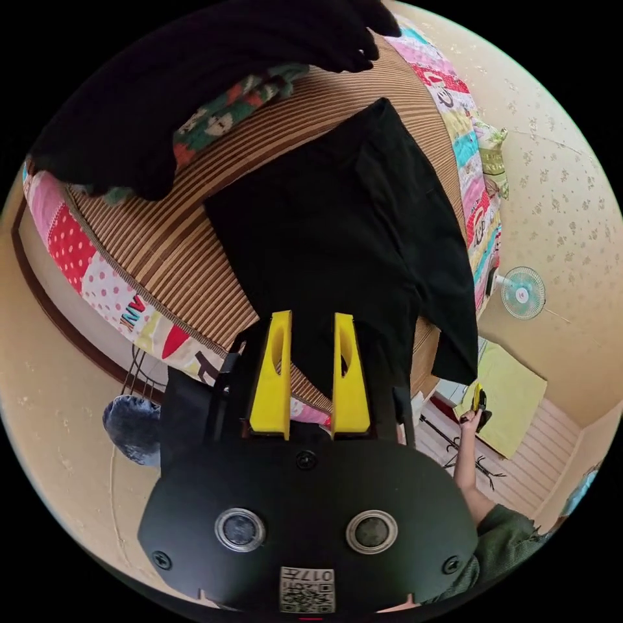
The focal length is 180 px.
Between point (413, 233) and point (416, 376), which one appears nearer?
point (413, 233)

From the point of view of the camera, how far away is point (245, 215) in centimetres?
18.4

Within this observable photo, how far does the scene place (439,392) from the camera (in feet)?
5.307

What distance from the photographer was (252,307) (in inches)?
9.55

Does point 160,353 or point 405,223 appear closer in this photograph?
point 160,353

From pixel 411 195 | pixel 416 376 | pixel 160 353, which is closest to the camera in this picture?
pixel 160 353

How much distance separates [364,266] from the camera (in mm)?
298

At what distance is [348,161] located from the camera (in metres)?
0.206

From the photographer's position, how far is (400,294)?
1.245 ft

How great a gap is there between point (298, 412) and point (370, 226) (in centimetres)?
39.0

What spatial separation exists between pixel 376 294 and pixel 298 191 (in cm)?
23.4

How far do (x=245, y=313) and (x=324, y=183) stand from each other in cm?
20.9

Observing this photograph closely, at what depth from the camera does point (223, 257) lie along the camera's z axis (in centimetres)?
19.9

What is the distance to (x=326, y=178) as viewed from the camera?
20.7 cm

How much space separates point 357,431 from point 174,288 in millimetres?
233

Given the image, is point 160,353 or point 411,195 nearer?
point 160,353

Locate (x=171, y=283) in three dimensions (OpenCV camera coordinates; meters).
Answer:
(-0.171, -0.041, 0.175)

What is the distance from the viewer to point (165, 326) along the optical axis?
0.186m

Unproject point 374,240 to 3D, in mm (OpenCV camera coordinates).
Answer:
(100, -131, 284)

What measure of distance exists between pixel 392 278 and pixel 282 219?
24.7 centimetres

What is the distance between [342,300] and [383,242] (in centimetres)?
12.9

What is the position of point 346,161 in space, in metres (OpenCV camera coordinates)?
(0.046, -0.226, 0.205)

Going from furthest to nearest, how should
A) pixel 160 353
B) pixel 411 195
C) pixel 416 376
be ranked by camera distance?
pixel 416 376
pixel 411 195
pixel 160 353
